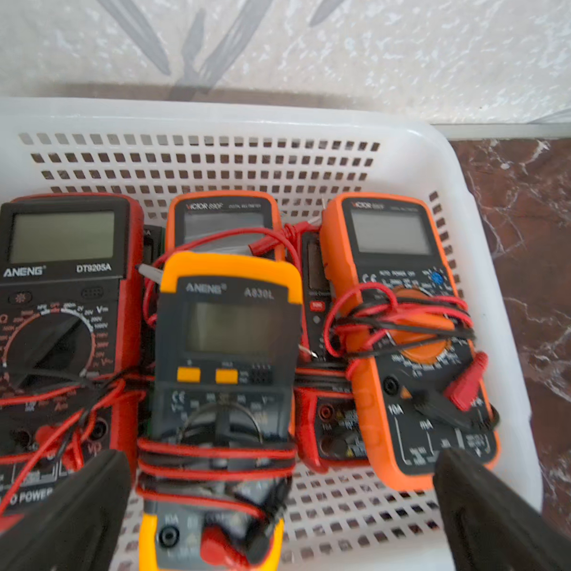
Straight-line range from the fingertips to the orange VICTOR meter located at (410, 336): one hundred twenty-one millimetres.
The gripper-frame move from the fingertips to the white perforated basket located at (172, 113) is seventy millimetres left, eighty-seven millimetres up and one hundred seventy millimetres forward.
